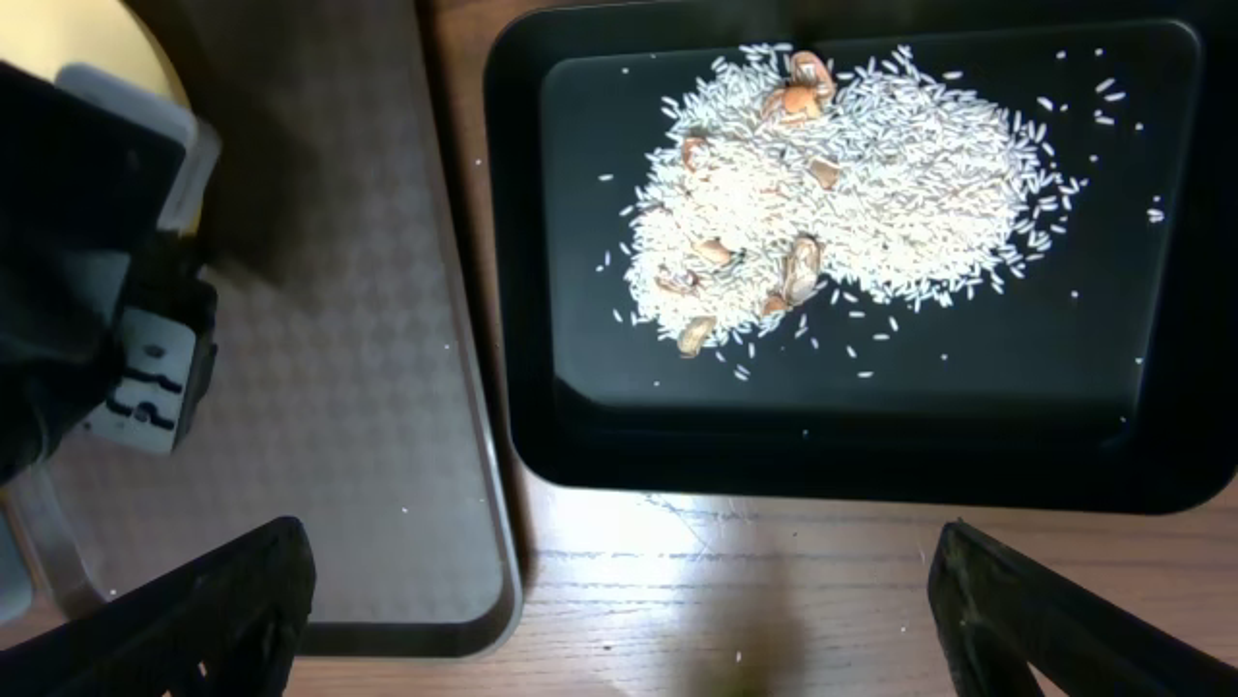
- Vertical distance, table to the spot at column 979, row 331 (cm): 0
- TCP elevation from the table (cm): 20
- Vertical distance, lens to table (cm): 28
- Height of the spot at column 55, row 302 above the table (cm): 12
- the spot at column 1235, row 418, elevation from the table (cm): 3
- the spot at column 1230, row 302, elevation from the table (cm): 2
